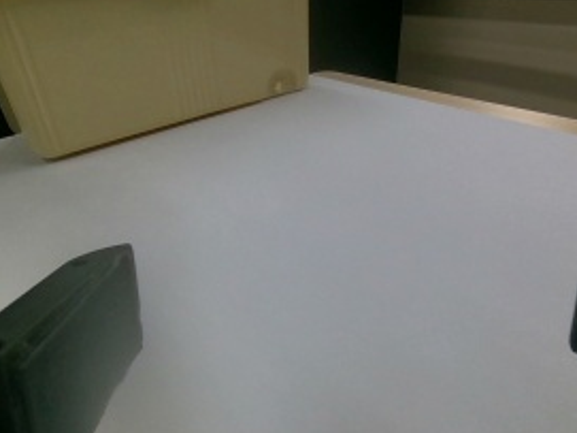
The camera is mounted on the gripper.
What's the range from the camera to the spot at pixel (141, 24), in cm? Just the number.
44.1
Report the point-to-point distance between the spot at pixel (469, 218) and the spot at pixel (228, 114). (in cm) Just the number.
32.3
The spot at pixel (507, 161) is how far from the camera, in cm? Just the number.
36.5
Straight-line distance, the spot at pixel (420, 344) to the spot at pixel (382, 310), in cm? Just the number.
2.8
